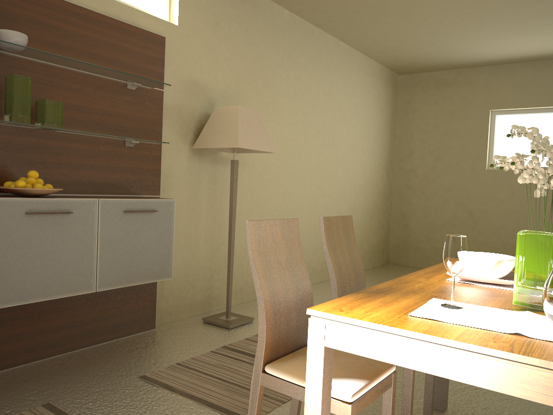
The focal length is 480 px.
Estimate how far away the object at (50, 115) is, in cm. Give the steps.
Edge pixels: (49, 99), (49, 126)
Actual size ≈ 15.8 cm
Size in pixels = 126 − 99 = 27 px
Depth = focal length × actual size / size in pixels = 480 × 15.8 / 27 = 280.9 cm
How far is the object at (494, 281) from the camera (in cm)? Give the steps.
Edge pixels: (447, 278), (513, 278)
Actual size ≈ 28.2 cm
Size in pixels = 513 − 447 = 66 px
Depth = focal length × actual size / size in pixels = 480 × 28.2 / 66 = 205.1 cm
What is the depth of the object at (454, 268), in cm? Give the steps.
Edge pixels: (455, 234), (452, 309)
Actual size ≈ 23.9 cm
Size in pixels = √((455 − 452)² + (309 − 234)²) = 75 px
Depth = focal length × actual size / size in pixels = 480 × 23.9 / 75 = 153.0 cm
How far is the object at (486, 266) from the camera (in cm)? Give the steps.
Edge pixels: (460, 253), (515, 256)
Actual size ≈ 23.4 cm
Size in pixels = √((515 − 460)² + (256 − 253)²) = 55 px
Depth = focal length × actual size / size in pixels = 480 × 23.4 / 55 = 204.2 cm
